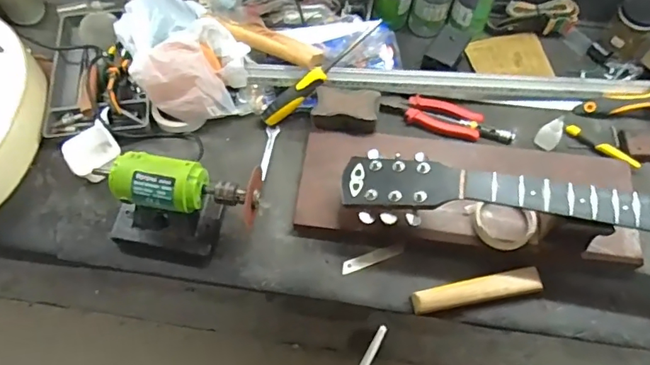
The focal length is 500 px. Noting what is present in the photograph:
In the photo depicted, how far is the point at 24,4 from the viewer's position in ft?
3.043

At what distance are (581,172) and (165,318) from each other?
1185mm

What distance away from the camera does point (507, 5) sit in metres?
0.908

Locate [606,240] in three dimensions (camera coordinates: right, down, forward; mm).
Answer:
(409, 84, 730)

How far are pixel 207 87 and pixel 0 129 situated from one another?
31.7 cm

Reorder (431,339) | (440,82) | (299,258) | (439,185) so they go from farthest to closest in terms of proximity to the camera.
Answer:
(431,339) > (440,82) > (299,258) > (439,185)

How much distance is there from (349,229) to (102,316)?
1.024 metres

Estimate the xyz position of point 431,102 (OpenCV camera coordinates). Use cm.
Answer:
(17.7, -13.3, 84.2)

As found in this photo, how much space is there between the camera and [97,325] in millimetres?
1460

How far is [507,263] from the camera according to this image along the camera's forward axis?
2.420ft

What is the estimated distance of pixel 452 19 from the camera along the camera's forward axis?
0.898 metres

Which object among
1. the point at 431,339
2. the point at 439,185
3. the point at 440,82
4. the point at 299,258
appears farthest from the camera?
the point at 431,339

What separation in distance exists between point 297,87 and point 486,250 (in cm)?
39.4

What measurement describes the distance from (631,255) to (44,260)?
879 millimetres

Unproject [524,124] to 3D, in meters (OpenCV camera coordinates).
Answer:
(0.349, -0.102, 0.881)

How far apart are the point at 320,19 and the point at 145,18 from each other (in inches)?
11.73

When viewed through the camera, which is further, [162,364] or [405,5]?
[162,364]

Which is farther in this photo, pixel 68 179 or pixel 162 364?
pixel 162 364

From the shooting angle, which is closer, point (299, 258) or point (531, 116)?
point (299, 258)

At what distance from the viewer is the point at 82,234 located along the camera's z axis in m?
0.776

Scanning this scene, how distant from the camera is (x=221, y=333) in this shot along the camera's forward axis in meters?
1.489

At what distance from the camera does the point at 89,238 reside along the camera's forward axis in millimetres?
771

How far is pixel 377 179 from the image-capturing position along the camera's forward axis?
0.700 metres
